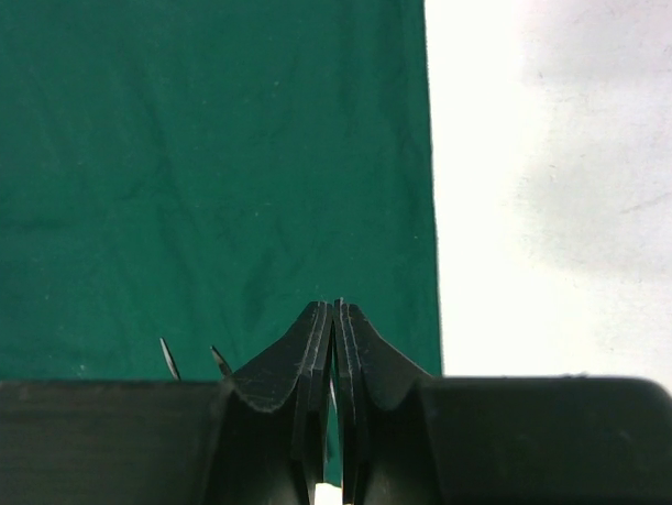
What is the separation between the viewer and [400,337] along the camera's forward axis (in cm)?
32.8

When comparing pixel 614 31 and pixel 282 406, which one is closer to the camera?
pixel 282 406

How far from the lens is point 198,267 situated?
356 millimetres

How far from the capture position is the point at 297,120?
27.6 cm

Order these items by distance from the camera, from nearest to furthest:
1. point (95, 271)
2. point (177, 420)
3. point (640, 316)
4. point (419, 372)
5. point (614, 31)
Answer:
point (177, 420)
point (419, 372)
point (614, 31)
point (640, 316)
point (95, 271)

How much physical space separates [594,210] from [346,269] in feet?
0.53

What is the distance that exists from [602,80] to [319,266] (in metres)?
0.20

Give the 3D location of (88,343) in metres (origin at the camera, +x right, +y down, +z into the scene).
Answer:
(-0.260, 0.096, 0.450)

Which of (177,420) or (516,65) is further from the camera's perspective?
(516,65)

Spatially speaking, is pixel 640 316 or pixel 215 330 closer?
pixel 640 316

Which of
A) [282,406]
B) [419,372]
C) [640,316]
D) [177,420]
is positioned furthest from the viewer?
[640,316]

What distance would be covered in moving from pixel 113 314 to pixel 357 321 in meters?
0.37

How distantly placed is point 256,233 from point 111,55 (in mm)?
158

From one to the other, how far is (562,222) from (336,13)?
181mm

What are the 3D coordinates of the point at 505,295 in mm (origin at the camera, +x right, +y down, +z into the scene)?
(114, 29, 292)

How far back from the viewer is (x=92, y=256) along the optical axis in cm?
38.8

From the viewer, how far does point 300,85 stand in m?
0.27

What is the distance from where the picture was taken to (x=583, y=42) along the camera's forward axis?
21.7 cm

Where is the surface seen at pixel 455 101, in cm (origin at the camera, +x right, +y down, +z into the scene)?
(6.9, -8.6, 24.7)

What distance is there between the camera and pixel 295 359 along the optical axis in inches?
3.63

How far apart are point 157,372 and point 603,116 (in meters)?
0.43

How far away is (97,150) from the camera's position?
1.092 feet

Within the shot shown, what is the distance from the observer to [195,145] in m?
0.30
